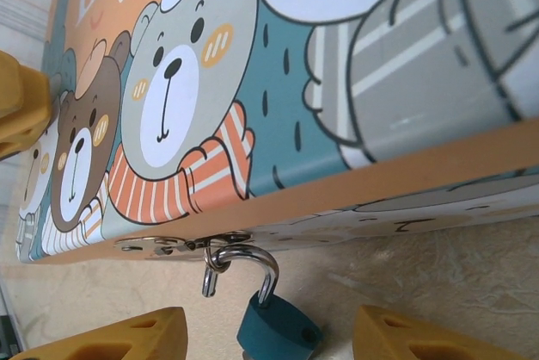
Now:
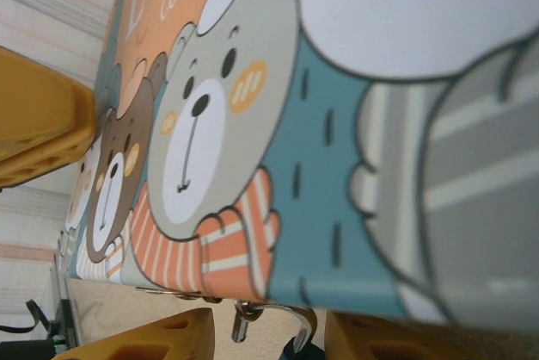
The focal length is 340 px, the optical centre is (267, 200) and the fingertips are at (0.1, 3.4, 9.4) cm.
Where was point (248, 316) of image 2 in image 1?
[217, 268]
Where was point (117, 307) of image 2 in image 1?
[69, 311]
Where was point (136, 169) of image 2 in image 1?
[107, 136]
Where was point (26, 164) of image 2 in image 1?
out of view
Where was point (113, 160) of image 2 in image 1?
[76, 137]
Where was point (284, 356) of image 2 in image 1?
[251, 306]
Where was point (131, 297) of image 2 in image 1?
[86, 297]
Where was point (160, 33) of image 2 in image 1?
[119, 14]
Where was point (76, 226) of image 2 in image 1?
[36, 210]
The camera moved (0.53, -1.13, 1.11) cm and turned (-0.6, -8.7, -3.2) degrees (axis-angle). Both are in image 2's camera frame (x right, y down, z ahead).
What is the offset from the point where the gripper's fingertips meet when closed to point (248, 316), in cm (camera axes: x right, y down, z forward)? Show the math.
Same point in image 1: (217, 268)
Lens distortion: small
With the camera's turn undone = (217, 268) rotated by (0.6, 8.7, 3.2) degrees = (265, 262)
Parallax in y = 262 − 316 = -54 px
Pixels from centre = 262 − 200 = 62 px
Depth = (focal length × move down − pixels from centre × move ahead) / parallax = (340 × (-1.13) − 62 × 1.11) / (-54) = (-384.2 − 68.82) / (-54) = -453.02 / (-54) = 8.4 cm
Right of the camera = (x − centre x) × depth / focal length = (248 − 267) × 8.4 / 340 = -0.5 cm
Down from the camera = (y − centre y) × depth / focal length = (316 − 200) × 8.4 / 340 = 2.9 cm
Offset = (right, down, depth) − fingertips = (-0.5, 2.9, 8.4) − (0.1, 3.4, 9.4) = (-0.6, -0.5, -1.0) cm
Would the fingertips close on that exact spot? yes
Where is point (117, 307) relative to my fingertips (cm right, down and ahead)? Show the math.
Same point in image 1: (69, 311)
Lens distortion: small
With the camera's turn undone = (69, 311) rotated by (0.6, 8.7, 3.2) degrees = (128, 290)
Parallax in y = 290 − 307 = -17 px
Pixels from centre = 290 − 200 = 90 px
Depth = (focal length × move down − pixels from centre × move ahead) / parallax = (340 × (-1.13) − 90 × 1.11) / (-17) = (-384.2 − 99.9) / (-17) = -484.1 / (-17) = 28.5 cm
Right of the camera = (x − centre x) × depth / focal length = (117 − 267) × 28.5 / 340 = -12.6 cm
Down from the camera = (y − centre y) × depth / focal length = (307 − 200) × 28.5 / 340 = 9.0 cm
Offset = (right, down, depth) − fingertips = (-12.6, 9.0, 28.5) − (0.1, 3.4, 9.4) = (-12.7, 5.6, 19.1) cm
Would the fingertips close on that exact spot? no
